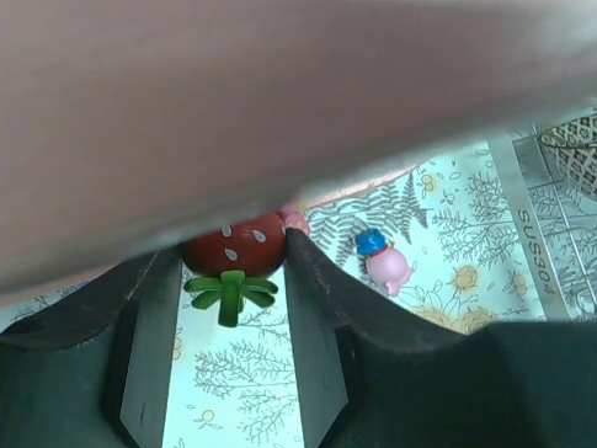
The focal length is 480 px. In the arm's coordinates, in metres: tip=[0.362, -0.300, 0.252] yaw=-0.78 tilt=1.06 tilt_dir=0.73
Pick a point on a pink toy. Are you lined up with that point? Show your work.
Pink toy: at (387, 265)
Going straight down, the gripper lands at: (232, 238)
Offset right in the image ~ 0.135 m
Offset up in the image ~ -0.006 m
Image right, in the arm's axes = (cos(yaw), sin(yaw)) = (cos(-0.78), sin(-0.78)) = (0.711, -0.703)
Image up, in the arm's axes = (-sin(yaw), cos(yaw)) = (0.703, 0.711)
Move = offset right * image right + offset up * image up = 0.135 * (0.711, -0.703) + (-0.006) * (0.703, 0.711) = (0.092, -0.099) m
New position = tip + move = (0.362, -0.300) + (0.092, -0.099) = (0.454, -0.399) m
Length of the move = sqrt(0.092**2 + (-0.099)**2) = 0.135 m
Lined up (within 0.02 m)? 0.135 >= 0.02, so no
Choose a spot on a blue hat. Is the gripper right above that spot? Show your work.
Blue hat: at (371, 240)
Going straight down, the gripper lands at: (232, 238)
Offset right in the image ~ 0.125 m
Offset up in the image ~ 0.012 m
Image right, in the arm's axes = (cos(yaw), sin(yaw)) = (cos(-0.78), sin(-0.78)) = (0.711, -0.703)
Image up, in the arm's axes = (-sin(yaw), cos(yaw)) = (0.703, 0.711)
Move = offset right * image right + offset up * image up = 0.125 * (0.711, -0.703) + 0.012 * (0.703, 0.711) = (0.097, -0.079) m
New position = tip + move = (0.362, -0.300) + (0.097, -0.079) = (0.459, -0.379) m
Length of the move = sqrt(0.097**2 + (-0.079)**2) = 0.125 m
Lined up (within 0.02 m)? 0.125 >= 0.02, so no
